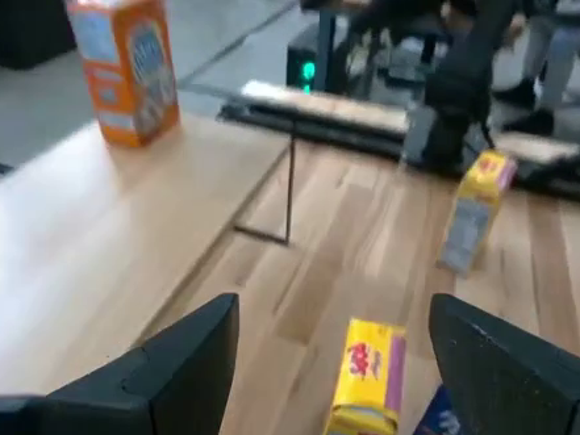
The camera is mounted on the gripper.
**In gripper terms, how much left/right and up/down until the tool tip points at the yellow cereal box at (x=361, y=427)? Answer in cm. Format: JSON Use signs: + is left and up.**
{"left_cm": -2.5, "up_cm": -13.4}

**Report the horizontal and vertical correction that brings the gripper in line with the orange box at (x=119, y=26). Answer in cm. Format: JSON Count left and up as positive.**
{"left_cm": 15.3, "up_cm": 9.9}

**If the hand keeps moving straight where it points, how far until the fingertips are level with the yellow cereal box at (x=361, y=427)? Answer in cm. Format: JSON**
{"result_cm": 10.1}

